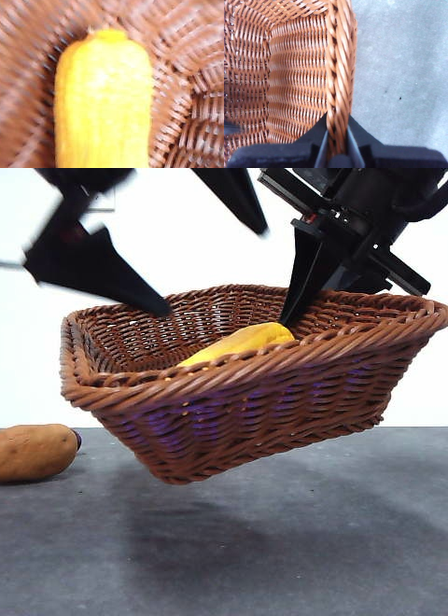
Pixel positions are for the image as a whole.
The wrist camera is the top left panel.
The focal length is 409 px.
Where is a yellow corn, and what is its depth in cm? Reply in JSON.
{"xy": [103, 151], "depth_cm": 19.3}
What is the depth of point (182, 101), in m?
0.247
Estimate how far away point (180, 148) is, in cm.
23.8
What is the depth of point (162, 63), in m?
0.245
